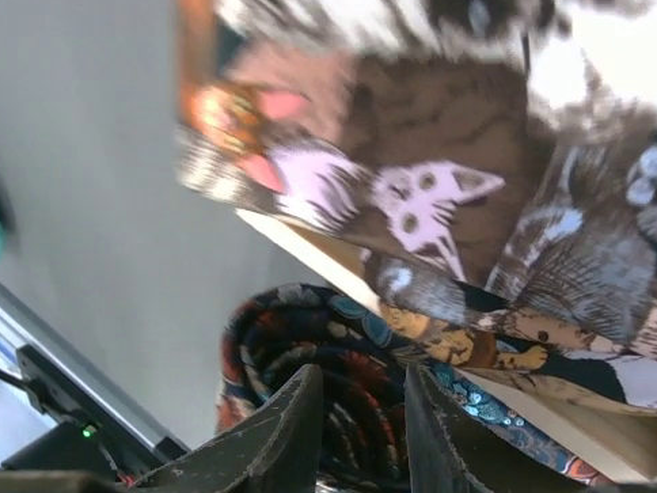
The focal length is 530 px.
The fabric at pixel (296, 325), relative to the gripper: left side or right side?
Left

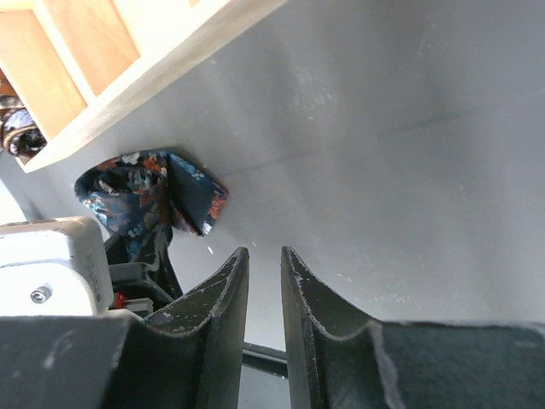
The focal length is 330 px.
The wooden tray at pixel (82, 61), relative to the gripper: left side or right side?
Left

